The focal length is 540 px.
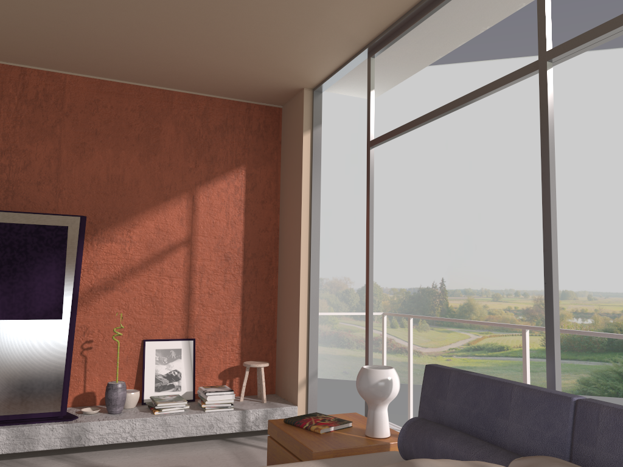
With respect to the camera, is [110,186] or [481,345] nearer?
[110,186]

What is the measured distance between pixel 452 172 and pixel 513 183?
2321 millimetres

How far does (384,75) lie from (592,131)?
60.0 ft

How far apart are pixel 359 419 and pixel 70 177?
128 inches

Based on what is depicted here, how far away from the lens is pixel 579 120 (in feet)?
66.1

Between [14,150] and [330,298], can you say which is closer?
[14,150]

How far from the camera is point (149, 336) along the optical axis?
484 centimetres

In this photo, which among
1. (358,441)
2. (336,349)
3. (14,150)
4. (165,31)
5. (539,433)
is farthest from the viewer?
(336,349)

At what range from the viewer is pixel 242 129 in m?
5.36

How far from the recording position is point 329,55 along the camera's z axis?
432 centimetres

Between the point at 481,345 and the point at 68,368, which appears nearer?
the point at 68,368

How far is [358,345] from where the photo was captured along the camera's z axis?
21.6 meters

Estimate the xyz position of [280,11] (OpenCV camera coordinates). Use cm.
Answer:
(-21, -150, 364)

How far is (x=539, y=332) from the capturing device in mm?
19777

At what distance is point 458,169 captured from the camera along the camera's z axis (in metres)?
21.2

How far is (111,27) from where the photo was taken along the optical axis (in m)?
3.90

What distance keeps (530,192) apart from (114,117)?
18.5 m

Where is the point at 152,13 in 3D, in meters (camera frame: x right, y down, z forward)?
(-1.09, -1.51, 3.69)

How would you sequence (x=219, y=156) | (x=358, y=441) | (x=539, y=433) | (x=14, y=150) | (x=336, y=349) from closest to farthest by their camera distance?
1. (x=539, y=433)
2. (x=358, y=441)
3. (x=14, y=150)
4. (x=219, y=156)
5. (x=336, y=349)

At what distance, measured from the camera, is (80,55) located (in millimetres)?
4389

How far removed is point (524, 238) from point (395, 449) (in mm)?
19198

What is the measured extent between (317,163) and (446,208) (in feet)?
55.8

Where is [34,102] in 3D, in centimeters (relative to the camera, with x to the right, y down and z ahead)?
(-237, -112, 462)
